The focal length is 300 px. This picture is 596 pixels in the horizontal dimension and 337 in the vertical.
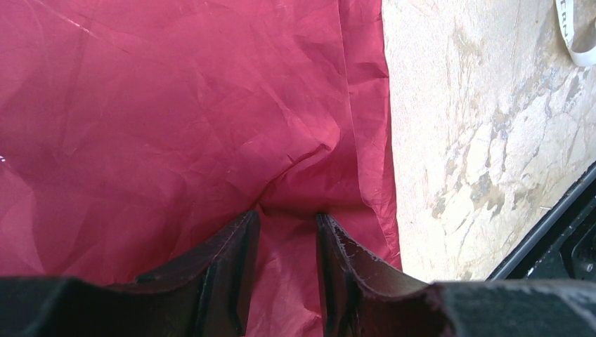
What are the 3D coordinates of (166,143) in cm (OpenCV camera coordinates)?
(-5.5, -1.1, 12.3)

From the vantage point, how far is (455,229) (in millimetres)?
229

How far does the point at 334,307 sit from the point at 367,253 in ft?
0.060

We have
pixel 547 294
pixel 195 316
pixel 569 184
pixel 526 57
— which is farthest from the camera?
pixel 569 184

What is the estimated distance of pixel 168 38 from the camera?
116 millimetres

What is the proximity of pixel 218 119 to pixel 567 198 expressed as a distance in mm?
346

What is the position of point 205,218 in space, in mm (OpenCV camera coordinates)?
(-43, 22, 136)

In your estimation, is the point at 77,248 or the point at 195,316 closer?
the point at 195,316

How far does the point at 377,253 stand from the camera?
6.63 inches

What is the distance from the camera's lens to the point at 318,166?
5.80 inches

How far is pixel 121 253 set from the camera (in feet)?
0.406

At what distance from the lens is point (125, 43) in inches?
4.33

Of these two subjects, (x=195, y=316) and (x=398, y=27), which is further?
(x=398, y=27)

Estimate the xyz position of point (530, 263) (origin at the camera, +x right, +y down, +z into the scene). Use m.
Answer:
(0.222, 0.092, 0.292)

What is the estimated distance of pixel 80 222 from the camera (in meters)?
0.116

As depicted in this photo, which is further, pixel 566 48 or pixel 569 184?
pixel 569 184

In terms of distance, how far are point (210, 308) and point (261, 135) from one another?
8.1cm

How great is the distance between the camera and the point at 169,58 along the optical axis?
0.117 m

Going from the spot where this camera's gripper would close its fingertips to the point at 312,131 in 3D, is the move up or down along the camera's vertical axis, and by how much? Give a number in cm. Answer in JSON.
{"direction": "up", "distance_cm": 4.3}

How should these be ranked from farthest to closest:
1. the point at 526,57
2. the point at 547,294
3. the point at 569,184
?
the point at 569,184
the point at 526,57
the point at 547,294

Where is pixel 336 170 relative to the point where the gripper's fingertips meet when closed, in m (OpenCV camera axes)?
(0.024, -0.024, 0.002)

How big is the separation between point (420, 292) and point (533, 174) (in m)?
0.290

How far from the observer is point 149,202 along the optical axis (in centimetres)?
12.4

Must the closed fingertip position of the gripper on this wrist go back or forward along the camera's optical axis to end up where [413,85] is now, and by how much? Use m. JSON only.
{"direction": "forward", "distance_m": 0.032}

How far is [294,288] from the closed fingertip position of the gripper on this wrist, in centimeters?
3.7

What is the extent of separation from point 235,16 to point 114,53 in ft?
0.158

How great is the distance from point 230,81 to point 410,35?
0.109 meters
